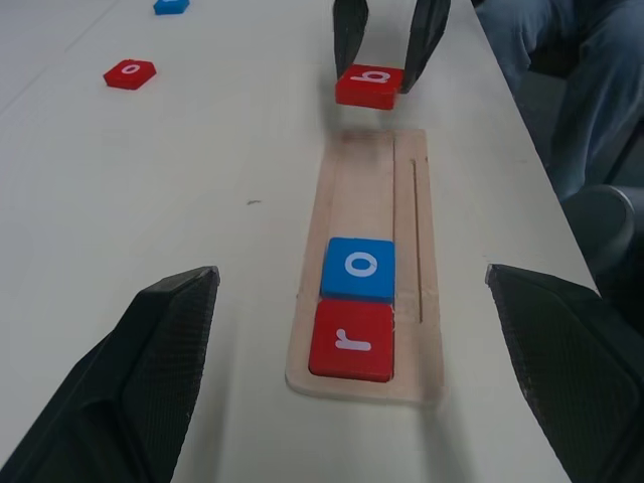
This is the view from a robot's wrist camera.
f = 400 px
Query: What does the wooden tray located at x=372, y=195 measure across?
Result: 2 inches
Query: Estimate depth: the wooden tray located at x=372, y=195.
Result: 8 inches
